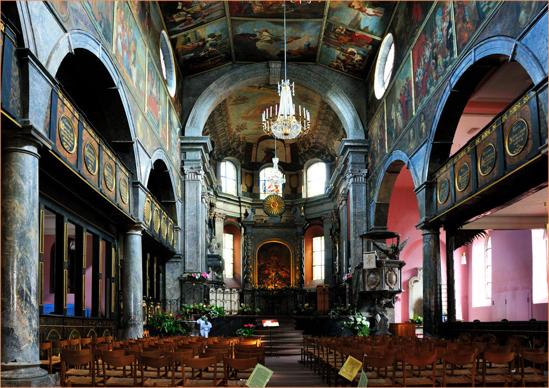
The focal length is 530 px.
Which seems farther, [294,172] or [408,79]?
[294,172]

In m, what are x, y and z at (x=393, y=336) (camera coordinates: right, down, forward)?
(2.73, 3.29, 12.21)

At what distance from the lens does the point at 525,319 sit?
17797 mm

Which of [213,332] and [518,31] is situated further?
[213,332]

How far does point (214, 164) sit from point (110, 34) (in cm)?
1830

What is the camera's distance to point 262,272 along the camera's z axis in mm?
30438

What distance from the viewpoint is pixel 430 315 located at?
1374 centimetres

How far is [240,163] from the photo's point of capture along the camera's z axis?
31859 mm

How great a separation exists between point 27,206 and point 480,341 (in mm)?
8055

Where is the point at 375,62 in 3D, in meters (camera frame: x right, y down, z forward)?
(3.88, -5.08, 20.45)

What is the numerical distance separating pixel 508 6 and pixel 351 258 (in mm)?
12894

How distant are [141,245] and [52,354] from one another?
5446mm

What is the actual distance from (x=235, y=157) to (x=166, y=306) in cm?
1377

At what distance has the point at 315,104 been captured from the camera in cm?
2594

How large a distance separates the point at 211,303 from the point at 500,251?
11383mm

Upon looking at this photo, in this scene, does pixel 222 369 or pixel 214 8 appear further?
pixel 214 8

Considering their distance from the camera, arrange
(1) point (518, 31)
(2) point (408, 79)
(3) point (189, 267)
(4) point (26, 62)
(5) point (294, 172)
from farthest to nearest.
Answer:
(5) point (294, 172) → (3) point (189, 267) → (2) point (408, 79) → (1) point (518, 31) → (4) point (26, 62)

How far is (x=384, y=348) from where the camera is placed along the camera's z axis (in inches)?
284

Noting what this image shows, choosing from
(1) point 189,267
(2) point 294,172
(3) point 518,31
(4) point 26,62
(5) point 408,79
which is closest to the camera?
(4) point 26,62

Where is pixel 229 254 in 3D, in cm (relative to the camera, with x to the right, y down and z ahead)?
(-258, 350, 3062)

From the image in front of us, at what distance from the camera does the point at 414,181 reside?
50.0ft

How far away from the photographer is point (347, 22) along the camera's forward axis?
18859mm

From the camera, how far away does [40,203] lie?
923cm
